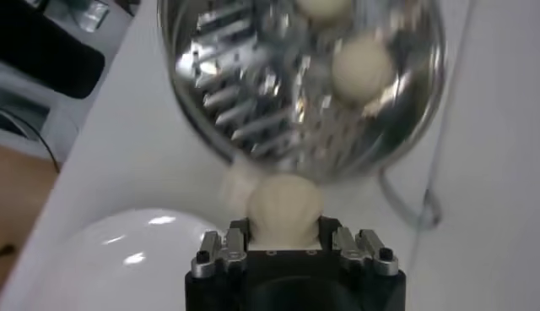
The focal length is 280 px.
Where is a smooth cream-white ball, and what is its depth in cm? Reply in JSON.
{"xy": [363, 62], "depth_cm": 30.0}
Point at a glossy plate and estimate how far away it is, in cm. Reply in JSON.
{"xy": [119, 268], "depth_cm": 39.2}
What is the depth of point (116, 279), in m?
0.391
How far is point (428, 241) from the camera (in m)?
0.485
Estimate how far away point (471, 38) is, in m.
0.577
